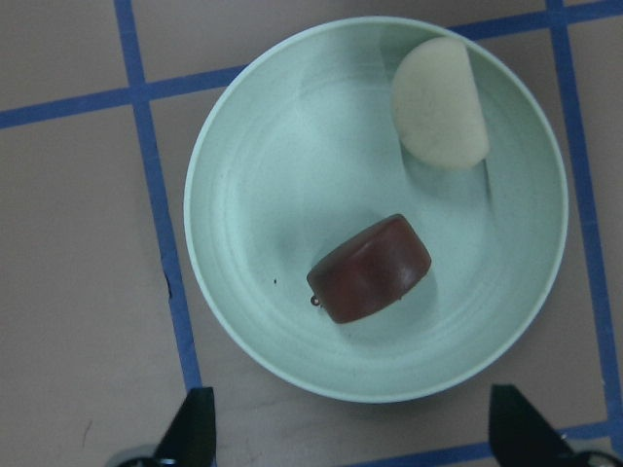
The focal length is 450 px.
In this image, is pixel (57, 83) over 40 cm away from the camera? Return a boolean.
False
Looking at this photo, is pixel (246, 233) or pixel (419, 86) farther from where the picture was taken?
Pixel (246, 233)
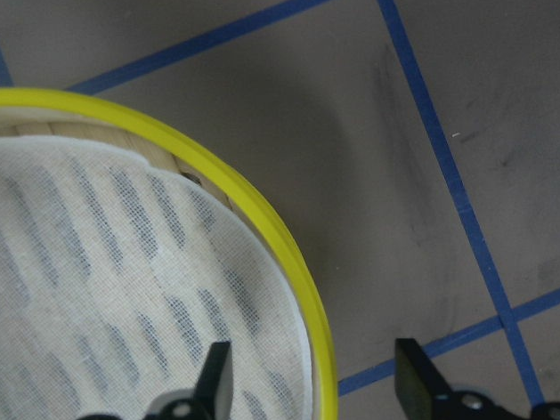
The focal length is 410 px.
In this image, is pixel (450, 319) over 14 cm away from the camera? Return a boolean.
True
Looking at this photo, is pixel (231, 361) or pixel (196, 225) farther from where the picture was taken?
Pixel (196, 225)
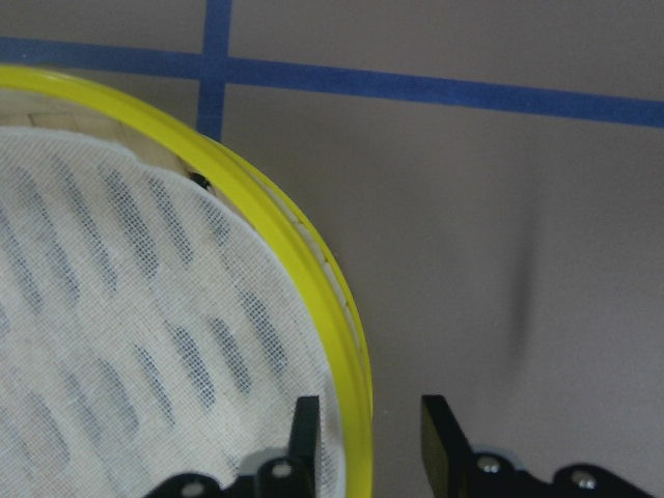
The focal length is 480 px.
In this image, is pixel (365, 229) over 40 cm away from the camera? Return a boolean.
False
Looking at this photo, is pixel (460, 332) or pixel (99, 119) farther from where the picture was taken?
Pixel (460, 332)
